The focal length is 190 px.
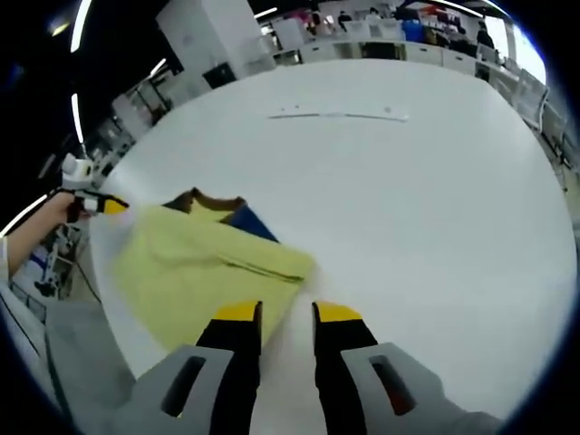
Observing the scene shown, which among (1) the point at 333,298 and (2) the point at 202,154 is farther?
(2) the point at 202,154

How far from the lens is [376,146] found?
0.790 ft

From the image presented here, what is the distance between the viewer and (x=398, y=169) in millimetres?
207

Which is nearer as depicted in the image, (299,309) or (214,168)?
(299,309)

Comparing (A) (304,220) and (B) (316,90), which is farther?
(B) (316,90)

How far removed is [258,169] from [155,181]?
0.360m

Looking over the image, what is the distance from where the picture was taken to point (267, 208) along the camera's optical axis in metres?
0.238

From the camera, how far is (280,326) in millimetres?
152

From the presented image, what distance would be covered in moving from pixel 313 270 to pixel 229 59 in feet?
9.680

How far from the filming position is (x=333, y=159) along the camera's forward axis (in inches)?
9.88

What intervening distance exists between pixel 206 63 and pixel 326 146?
3111mm

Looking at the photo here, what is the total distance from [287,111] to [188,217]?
31.1 centimetres

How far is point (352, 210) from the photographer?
19.7cm

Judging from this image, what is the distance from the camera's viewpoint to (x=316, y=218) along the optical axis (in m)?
0.206

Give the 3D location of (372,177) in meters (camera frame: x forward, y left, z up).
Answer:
(0.213, -0.104, 0.050)

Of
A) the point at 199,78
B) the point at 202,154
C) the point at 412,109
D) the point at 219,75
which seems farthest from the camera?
the point at 199,78

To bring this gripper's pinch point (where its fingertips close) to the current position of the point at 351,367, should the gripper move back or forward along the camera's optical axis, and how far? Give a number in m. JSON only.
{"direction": "back", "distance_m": 0.075}

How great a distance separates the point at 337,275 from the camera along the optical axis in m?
0.165

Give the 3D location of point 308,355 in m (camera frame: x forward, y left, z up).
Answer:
(0.131, -0.018, -0.115)

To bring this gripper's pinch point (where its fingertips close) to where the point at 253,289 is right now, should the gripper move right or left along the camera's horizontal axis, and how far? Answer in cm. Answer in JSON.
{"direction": "left", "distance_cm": 4.3}

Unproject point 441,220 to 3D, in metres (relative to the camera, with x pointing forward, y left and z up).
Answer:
(0.152, -0.161, -0.002)

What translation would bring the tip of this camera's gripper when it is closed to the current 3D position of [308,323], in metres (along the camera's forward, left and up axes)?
(0.020, -0.007, -0.035)

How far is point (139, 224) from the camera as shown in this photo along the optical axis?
350 millimetres

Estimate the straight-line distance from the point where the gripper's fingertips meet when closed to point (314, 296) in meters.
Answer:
0.038

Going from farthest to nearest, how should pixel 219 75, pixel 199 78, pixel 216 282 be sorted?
pixel 199 78, pixel 219 75, pixel 216 282

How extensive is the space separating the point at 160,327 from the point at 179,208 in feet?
0.661

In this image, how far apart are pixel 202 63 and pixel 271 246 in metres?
3.298
